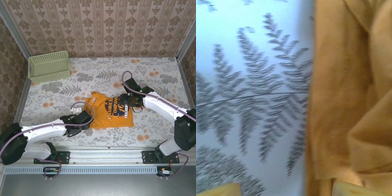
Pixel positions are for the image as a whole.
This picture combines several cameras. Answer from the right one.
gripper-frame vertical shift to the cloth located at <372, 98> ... up: 3.3cm
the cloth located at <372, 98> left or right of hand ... right
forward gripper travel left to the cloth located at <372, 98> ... 3.8cm
